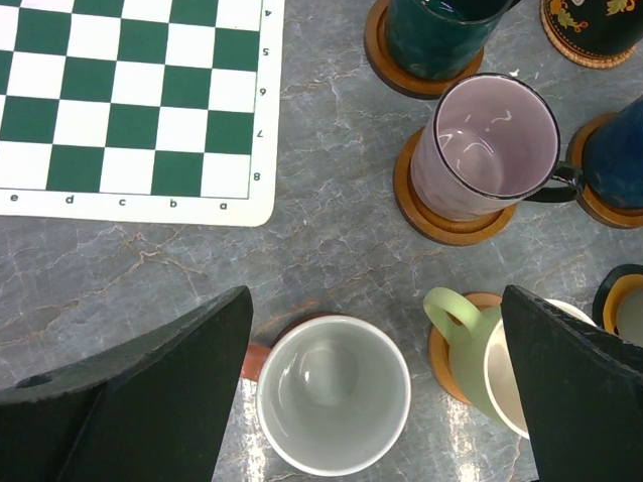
Measured left/right from the fingertips, the white-inside cup seen at column 333, row 406 sits 0.033 m to the left.
The camera sees the white-inside cup seen at column 333, row 406 at a depth of 0.314 m.
